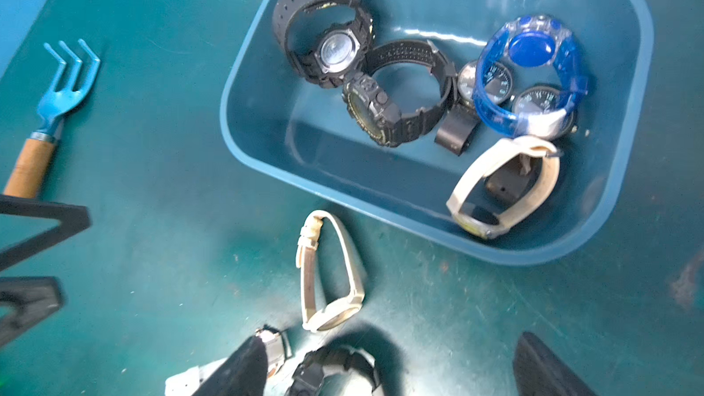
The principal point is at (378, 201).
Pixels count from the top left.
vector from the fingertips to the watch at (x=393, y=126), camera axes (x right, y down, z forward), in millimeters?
[8, -91, 101]

